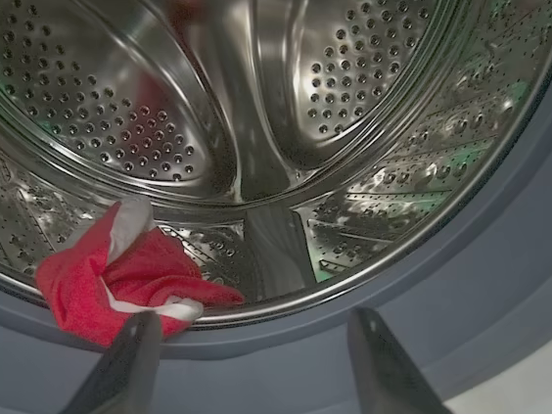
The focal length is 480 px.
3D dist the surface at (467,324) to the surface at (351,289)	7.4 cm
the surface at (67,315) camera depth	21.6 cm
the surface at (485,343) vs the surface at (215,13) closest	the surface at (485,343)
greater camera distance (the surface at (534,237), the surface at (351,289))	the surface at (351,289)
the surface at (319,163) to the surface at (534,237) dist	32.7 cm
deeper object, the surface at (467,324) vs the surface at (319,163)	the surface at (319,163)
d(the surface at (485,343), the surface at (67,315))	18.0 cm
